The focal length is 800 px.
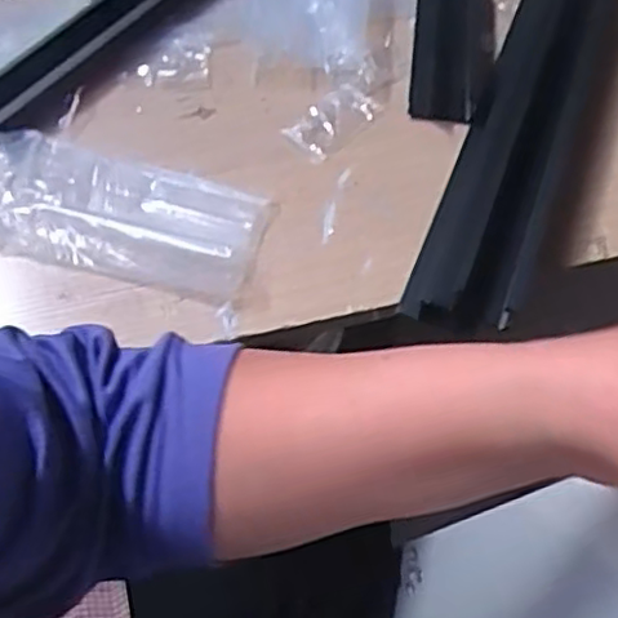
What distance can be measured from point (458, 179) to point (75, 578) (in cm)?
34.5

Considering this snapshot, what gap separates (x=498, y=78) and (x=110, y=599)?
1.495 ft

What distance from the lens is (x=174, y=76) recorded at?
604 mm

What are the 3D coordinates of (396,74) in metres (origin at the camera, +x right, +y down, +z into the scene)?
(0.066, -0.178, 0.605)

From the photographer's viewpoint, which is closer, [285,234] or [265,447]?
[265,447]

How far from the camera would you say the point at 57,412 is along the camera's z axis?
11.97 inches

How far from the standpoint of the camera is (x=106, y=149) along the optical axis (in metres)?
0.56

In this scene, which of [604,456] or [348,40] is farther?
[348,40]

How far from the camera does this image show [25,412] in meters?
0.29

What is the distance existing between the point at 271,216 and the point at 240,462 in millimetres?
254

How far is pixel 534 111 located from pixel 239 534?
0.34 meters

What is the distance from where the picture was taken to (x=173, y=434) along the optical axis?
1.026 ft

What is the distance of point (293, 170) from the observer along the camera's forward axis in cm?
55.2

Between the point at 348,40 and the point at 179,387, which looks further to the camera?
the point at 348,40

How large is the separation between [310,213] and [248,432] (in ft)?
0.83

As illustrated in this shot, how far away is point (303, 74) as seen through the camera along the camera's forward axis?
1.944ft

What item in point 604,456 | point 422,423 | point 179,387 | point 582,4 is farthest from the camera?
point 582,4

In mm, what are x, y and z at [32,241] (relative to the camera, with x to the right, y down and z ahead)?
(-179, -43, 510)

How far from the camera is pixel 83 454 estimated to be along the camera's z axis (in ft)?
1.00

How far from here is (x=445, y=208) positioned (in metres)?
0.52

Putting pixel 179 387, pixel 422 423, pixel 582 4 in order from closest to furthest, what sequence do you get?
pixel 422 423 < pixel 179 387 < pixel 582 4

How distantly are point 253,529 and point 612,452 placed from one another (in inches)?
5.64

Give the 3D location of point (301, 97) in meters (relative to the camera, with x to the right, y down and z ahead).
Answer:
(-0.006, -0.155, 0.583)
